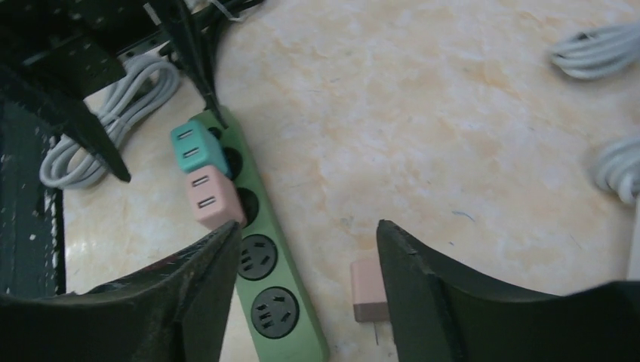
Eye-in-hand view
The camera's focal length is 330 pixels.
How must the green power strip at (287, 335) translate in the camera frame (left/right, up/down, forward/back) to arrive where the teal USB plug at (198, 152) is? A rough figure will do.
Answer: Left by 7 cm, up by 13 cm and forward by 1 cm
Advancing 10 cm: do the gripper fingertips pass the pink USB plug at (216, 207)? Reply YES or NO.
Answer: YES
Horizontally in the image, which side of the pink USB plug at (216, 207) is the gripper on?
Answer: Right
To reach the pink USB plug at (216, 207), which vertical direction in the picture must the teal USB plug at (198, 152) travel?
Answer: Down
